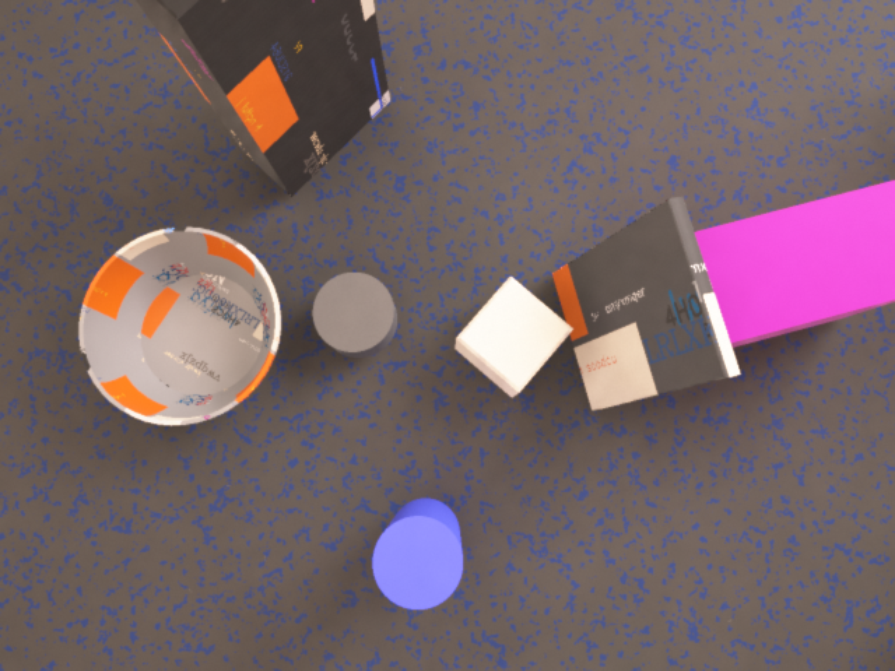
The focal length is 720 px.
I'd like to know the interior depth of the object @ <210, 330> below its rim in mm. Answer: 28
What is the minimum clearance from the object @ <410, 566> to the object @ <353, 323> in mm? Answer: 69
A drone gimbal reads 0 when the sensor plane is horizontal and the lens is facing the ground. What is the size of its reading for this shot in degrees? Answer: 8
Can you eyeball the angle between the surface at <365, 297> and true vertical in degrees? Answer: 90
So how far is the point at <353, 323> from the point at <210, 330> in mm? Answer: 69
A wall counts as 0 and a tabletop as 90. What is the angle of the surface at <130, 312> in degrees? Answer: 32
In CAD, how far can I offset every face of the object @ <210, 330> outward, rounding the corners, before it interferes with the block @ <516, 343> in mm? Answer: 74
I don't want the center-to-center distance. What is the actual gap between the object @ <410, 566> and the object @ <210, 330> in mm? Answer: 79
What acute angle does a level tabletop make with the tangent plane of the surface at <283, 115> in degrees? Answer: 90
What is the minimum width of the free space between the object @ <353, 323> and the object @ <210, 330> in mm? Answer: 14
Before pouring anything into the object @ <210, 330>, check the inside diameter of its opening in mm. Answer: 81
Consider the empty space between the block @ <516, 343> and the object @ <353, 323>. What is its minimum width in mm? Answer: 29
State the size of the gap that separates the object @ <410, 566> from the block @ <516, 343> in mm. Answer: 57
